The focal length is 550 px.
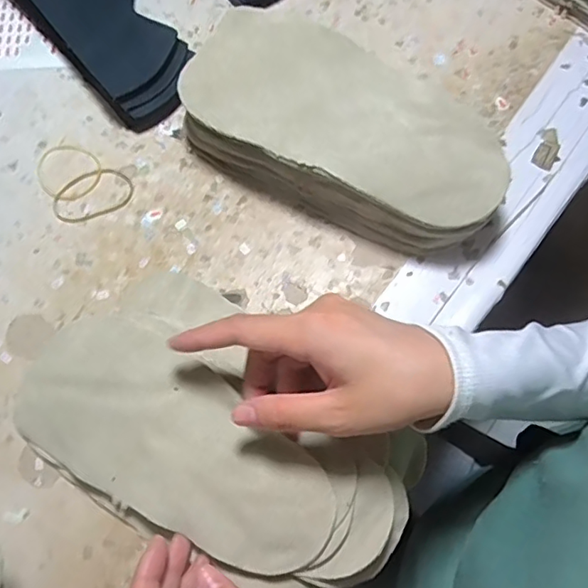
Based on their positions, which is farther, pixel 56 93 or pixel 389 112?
pixel 56 93

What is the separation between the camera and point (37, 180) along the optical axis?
1.306 feet

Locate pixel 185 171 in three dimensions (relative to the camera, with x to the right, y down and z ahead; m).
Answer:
(-0.076, -0.085, 0.395)

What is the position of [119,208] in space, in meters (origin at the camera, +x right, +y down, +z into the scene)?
(-0.120, -0.058, 0.388)

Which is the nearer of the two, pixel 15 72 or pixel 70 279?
pixel 70 279

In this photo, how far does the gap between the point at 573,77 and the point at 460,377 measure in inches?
10.49

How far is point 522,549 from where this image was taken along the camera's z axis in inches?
10.10

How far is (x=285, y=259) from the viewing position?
1.205 feet

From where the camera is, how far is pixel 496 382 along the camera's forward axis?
0.859 ft

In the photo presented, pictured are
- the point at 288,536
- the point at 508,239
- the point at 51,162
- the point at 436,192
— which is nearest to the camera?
the point at 288,536

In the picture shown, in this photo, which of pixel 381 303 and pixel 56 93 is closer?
pixel 381 303

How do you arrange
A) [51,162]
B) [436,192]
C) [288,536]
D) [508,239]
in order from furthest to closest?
[51,162] > [508,239] > [436,192] > [288,536]

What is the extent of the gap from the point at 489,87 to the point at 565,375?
22.4 cm

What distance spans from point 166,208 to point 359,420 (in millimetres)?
213

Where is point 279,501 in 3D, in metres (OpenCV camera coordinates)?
(-0.008, 0.115, 0.297)

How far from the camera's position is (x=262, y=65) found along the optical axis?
362 mm

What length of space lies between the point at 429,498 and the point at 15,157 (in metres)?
0.450

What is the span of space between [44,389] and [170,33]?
0.836 feet

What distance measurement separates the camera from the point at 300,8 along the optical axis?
437 mm

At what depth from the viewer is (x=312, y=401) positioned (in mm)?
265

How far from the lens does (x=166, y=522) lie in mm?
297

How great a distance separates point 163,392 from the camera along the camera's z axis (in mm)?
320

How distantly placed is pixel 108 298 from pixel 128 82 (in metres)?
0.149
